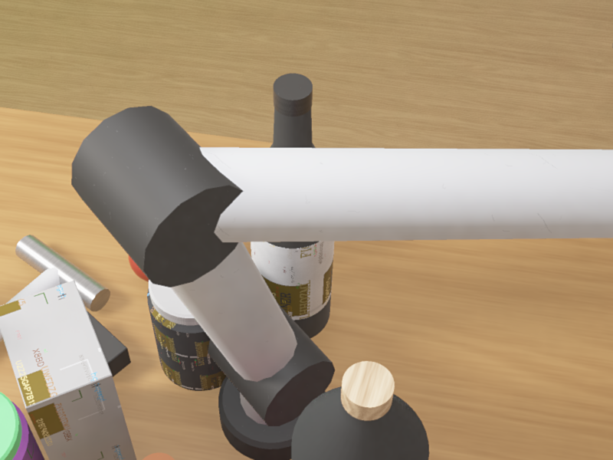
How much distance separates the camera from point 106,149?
0.532 metres

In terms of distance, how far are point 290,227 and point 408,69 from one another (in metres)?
1.992

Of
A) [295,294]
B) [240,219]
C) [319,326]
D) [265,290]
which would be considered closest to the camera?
[240,219]

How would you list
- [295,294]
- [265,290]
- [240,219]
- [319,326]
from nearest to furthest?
[240,219] → [265,290] → [295,294] → [319,326]

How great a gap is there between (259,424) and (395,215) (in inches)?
13.32

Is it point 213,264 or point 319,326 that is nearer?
point 213,264

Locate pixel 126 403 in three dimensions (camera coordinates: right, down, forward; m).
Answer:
(-0.168, 0.162, 0.872)

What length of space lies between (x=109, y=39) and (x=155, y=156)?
2.113 metres

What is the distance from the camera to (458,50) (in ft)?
8.277

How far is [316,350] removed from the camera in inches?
30.25

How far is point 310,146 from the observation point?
0.747 m

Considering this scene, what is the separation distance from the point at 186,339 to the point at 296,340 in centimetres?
10.3

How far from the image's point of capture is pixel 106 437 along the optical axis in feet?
2.480

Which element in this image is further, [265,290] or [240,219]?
[265,290]

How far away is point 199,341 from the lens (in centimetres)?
80.8

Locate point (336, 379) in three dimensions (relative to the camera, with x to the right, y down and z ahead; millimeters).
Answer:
(28, 143, 891)

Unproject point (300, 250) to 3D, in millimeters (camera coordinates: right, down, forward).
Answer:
(-5, 17, 802)

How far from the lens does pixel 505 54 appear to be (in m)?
2.513

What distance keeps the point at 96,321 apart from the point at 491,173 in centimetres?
47.4

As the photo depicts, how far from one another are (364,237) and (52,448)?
33.4 cm

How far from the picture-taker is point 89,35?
2541 millimetres

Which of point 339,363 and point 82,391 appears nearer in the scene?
point 82,391

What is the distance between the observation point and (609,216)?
57.4cm
